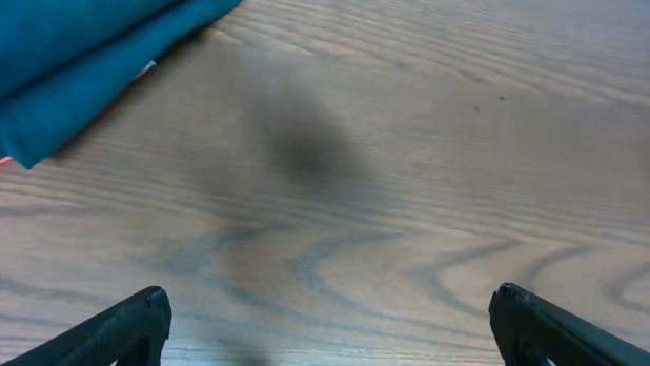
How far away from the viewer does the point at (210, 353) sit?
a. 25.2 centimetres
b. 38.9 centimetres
a.
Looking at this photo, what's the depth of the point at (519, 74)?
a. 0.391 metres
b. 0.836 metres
a.
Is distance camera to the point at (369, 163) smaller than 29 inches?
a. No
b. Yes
b.
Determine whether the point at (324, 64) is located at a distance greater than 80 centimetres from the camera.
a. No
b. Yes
a.
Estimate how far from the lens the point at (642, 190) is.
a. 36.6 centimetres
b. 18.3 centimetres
a.
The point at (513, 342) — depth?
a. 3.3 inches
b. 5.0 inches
a.
